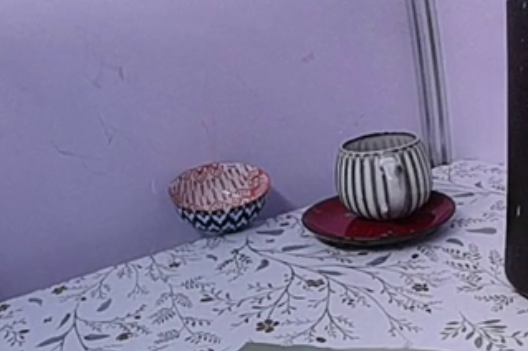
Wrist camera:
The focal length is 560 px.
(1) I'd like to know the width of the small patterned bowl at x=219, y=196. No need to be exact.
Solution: 11 centimetres.
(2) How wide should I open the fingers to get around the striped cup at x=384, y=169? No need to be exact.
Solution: 10 centimetres.
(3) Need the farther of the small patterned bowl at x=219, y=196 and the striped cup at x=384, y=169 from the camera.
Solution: The small patterned bowl.
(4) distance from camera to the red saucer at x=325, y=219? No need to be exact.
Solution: 58 centimetres.
